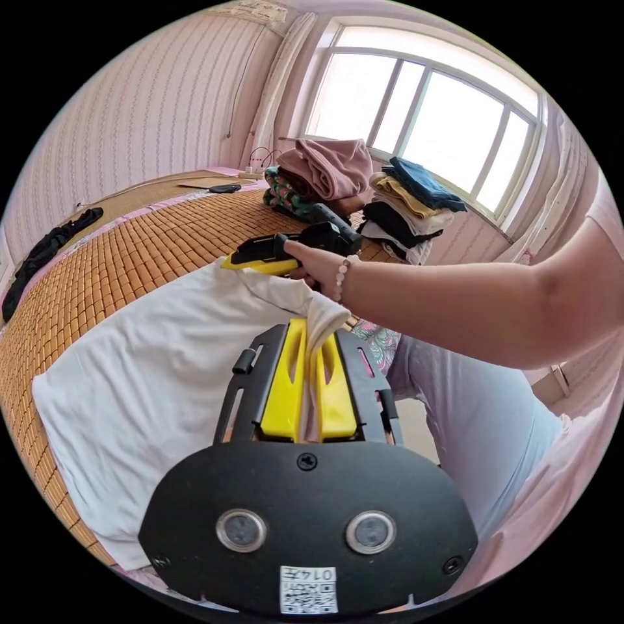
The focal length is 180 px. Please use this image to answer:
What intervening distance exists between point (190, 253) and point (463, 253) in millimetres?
1843

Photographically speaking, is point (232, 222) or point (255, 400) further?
point (232, 222)

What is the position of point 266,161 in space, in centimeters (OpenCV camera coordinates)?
(-53.2, -172.3, 153.0)

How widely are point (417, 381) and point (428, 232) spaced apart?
20.27 inches

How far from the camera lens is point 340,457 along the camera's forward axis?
4.7cm

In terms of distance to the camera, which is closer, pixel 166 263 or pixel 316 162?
pixel 166 263

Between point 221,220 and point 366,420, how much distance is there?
67.9 cm

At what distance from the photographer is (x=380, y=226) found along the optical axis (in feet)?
2.04

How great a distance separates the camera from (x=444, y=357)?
262 millimetres

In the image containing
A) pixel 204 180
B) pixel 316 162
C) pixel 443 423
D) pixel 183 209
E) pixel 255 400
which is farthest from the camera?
pixel 204 180

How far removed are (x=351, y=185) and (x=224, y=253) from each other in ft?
1.63

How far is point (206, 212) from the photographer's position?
0.55 meters

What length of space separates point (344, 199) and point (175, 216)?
2.046 feet

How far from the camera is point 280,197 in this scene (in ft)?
2.05

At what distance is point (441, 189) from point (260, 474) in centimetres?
96.3

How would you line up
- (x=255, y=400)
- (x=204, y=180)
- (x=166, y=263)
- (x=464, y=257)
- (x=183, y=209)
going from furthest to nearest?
(x=464, y=257) → (x=204, y=180) → (x=183, y=209) → (x=166, y=263) → (x=255, y=400)

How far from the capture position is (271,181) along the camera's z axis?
59.9cm

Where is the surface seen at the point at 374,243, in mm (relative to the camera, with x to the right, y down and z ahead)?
(233, -288, 650)

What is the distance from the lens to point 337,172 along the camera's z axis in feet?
1.59

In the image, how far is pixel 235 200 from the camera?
2.223 ft

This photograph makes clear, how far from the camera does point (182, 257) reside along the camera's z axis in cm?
36.4

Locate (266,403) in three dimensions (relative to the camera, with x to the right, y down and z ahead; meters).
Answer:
(-0.019, 0.035, 0.069)
